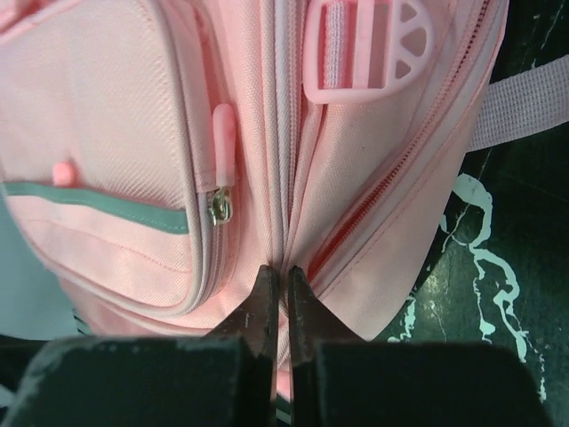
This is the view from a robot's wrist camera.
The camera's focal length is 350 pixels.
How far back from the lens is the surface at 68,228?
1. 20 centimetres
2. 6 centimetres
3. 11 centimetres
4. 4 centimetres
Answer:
1
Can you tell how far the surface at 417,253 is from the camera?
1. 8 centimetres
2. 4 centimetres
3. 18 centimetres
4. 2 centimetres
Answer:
3
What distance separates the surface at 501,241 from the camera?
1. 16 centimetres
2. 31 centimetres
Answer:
1
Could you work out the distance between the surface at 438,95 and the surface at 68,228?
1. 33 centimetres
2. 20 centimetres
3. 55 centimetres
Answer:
2
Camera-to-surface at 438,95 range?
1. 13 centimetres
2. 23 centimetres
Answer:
1
